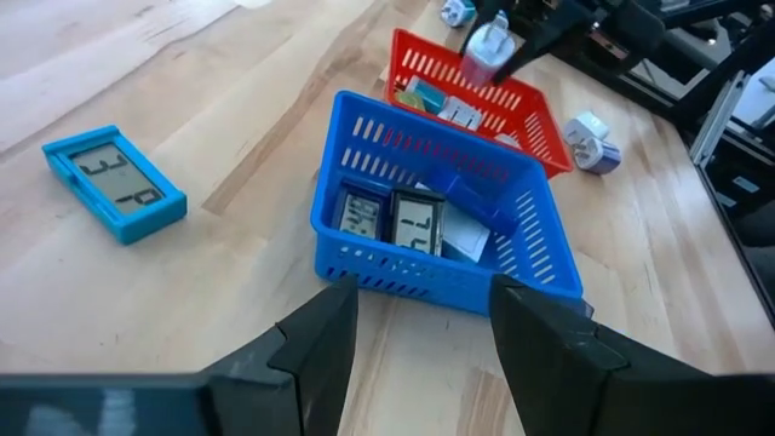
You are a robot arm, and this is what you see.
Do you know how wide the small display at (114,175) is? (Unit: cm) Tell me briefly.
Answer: About 2.1 cm, judging by the image.
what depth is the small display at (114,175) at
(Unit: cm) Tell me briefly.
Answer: Estimated at 19.9 cm.
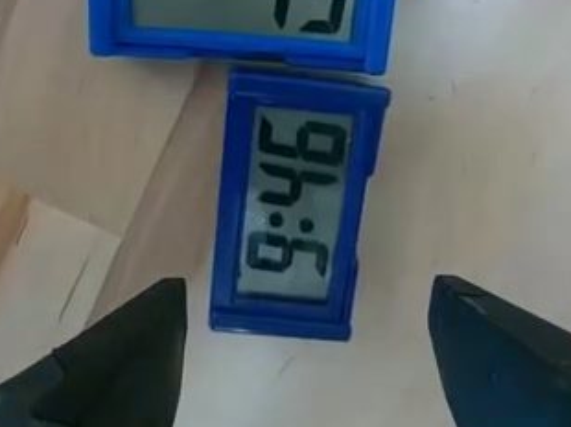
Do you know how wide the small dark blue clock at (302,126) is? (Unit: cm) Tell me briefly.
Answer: About 3.2 cm, judging by the image.
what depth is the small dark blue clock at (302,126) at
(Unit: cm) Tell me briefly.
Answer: Estimated at 12.9 cm.
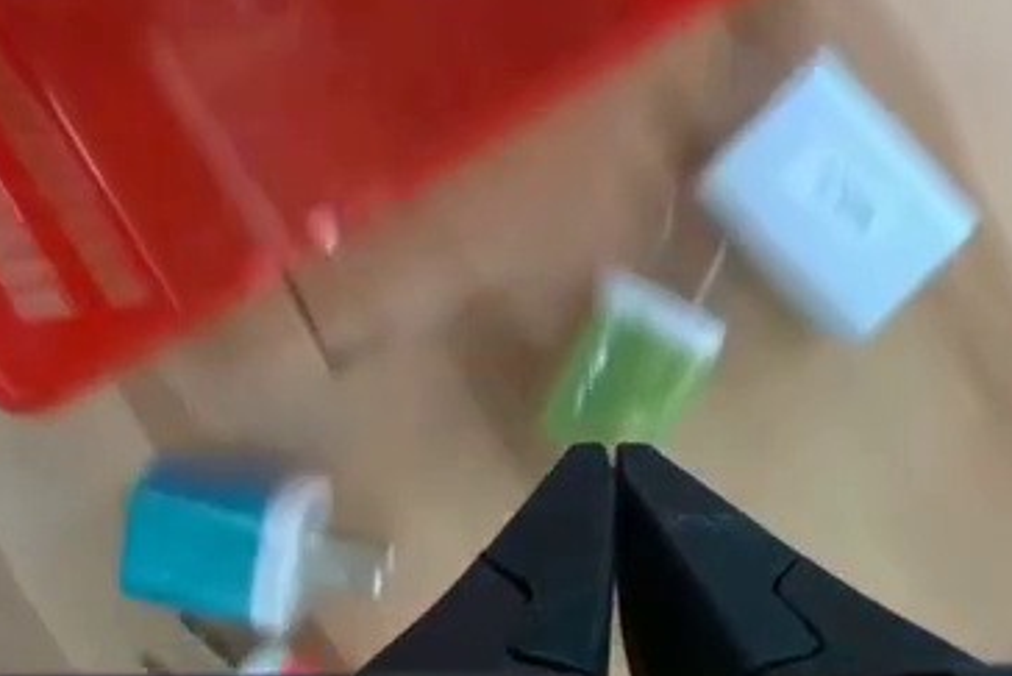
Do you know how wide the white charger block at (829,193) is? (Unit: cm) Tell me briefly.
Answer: About 5.0 cm, judging by the image.
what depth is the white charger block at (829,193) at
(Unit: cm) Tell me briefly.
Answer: Estimated at 18.8 cm.
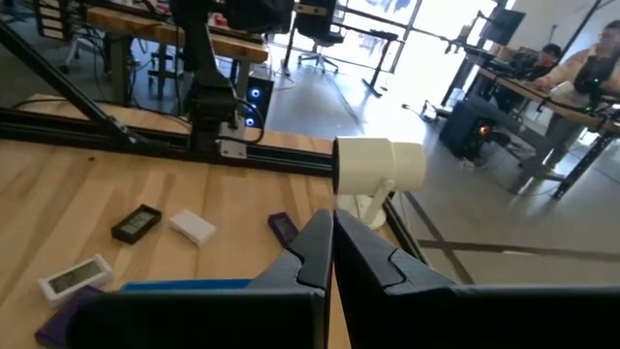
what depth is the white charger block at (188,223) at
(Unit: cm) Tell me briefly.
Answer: Estimated at 47.5 cm.
